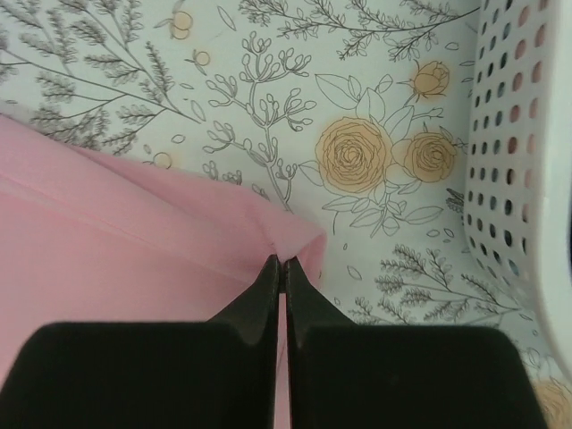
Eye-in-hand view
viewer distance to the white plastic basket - 12.1 cm
